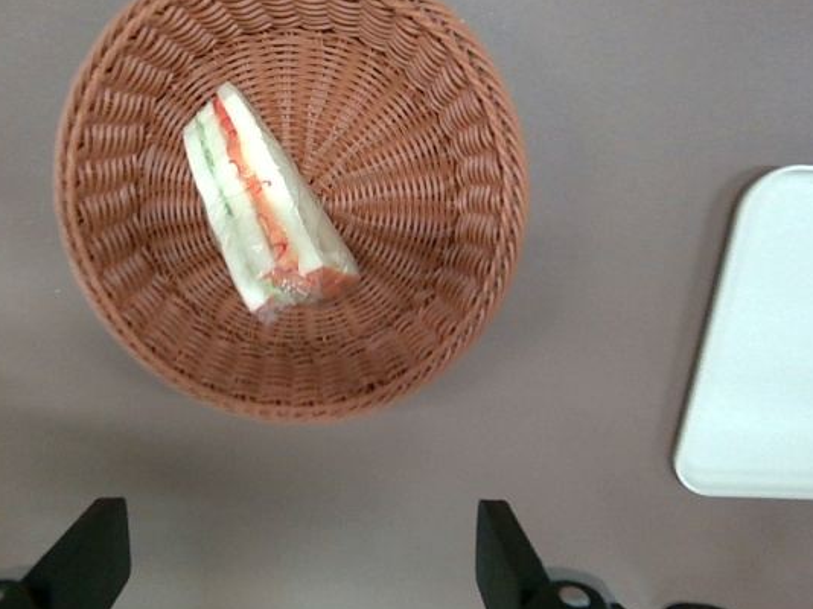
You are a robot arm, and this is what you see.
The gap between the jaw tips and the round reddish-brown basket seen at (440, 294) is about 267 mm.
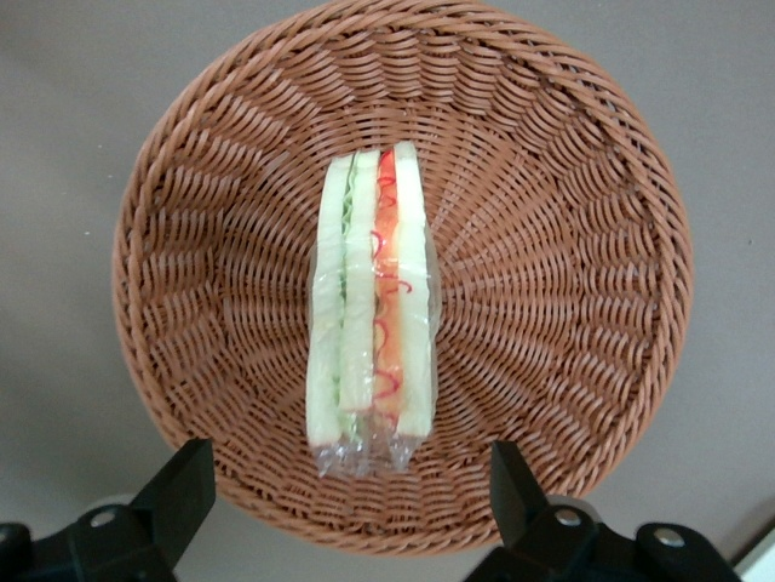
The gap between the jaw tips and the sandwich seen at (369, 302) is about 58 mm.
